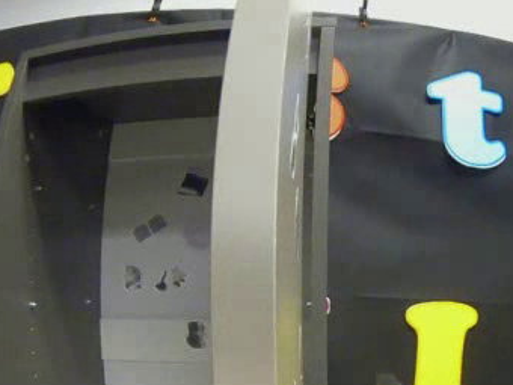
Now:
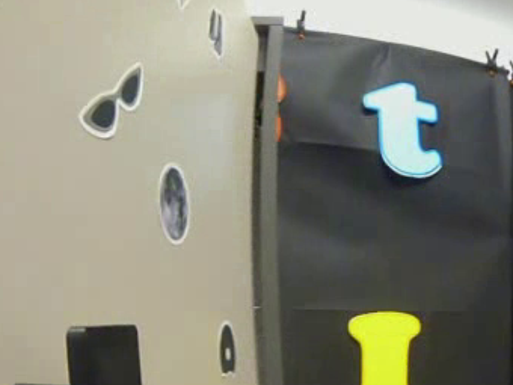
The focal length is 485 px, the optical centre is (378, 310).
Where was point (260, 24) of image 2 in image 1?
[313, 21]
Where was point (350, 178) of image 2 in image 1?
[412, 167]
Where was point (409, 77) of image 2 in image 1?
[474, 66]
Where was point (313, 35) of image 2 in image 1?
[377, 23]
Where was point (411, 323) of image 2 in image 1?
[468, 314]
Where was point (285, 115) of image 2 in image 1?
[348, 106]
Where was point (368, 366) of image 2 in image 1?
[423, 353]
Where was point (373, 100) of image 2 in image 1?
[437, 89]
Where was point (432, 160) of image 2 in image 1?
[496, 151]
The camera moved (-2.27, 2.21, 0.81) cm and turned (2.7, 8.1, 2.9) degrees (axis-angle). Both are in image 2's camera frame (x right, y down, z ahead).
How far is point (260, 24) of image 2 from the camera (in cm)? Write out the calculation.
Same point in image 1: (313, 21)
Lens distortion: too large to triangulate
Depth ≈ 44.1 cm
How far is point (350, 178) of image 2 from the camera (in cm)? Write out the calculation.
Same point in image 1: (412, 167)
Lens distortion: too large to triangulate
Depth ≈ 105.7 cm
